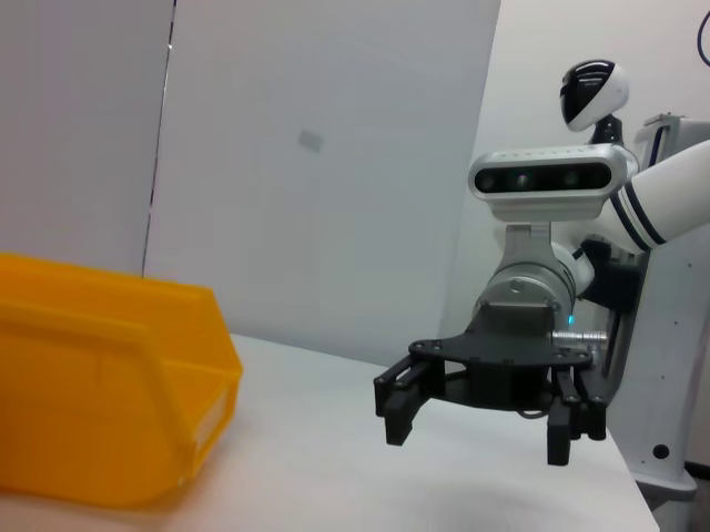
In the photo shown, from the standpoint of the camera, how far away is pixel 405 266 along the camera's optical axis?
869 millimetres

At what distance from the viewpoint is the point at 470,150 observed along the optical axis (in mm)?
843

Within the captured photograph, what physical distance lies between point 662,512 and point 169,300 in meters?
1.726

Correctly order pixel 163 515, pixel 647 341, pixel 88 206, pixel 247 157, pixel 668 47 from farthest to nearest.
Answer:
pixel 668 47 → pixel 647 341 → pixel 247 157 → pixel 88 206 → pixel 163 515

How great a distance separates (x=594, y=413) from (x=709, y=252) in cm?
162.1

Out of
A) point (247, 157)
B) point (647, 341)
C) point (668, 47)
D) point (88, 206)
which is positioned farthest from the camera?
point (668, 47)

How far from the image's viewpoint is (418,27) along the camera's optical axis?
83.7cm

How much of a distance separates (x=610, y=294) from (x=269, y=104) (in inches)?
51.90

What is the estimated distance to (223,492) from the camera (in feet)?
1.507

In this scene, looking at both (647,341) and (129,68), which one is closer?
(129,68)

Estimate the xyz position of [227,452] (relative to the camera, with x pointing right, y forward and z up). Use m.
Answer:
(-0.092, 0.522, -0.142)

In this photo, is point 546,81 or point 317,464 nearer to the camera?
point 317,464

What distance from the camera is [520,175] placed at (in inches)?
17.81

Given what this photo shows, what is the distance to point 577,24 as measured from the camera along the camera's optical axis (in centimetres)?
225.1

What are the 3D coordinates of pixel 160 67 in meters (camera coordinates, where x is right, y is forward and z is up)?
(-0.238, 0.866, 0.257)

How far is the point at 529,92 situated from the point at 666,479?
1281 millimetres

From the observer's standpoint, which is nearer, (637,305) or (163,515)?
(163,515)

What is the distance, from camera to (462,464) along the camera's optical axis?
572 millimetres

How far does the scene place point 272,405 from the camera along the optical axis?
0.639m

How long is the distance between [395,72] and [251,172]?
223mm

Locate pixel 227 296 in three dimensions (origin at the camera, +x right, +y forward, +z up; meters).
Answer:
(-0.160, 0.903, -0.037)

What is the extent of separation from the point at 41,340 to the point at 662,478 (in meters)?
1.812

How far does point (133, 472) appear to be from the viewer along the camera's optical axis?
40.5 centimetres
